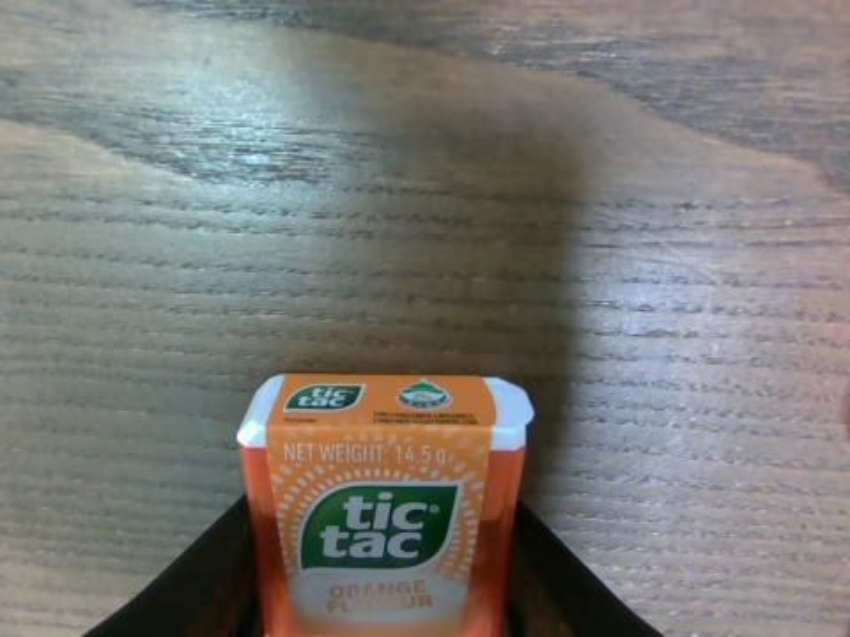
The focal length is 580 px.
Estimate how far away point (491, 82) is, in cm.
7.5
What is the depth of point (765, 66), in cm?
7.3
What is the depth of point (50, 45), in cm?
7.6
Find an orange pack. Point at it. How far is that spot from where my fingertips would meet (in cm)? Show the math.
Where the fingertips would meet: pixel (371, 532), depth ≈ 9.6 cm
Orange pack: pixel (385, 453), depth ≈ 7.4 cm
Ahead = object depth - fingertip depth = 7.4 - 9.6 = -2.2 cm
Right of the fingertips ≈ 0.2 cm
Down from the fingertips ≈ -1.9 cm
Total distance = sqrt(ahead^2 + right^2 + down^2) = sqrt((-2.2)^2 + 0.2^2 + (-1.9)^2) = 2.9 cm
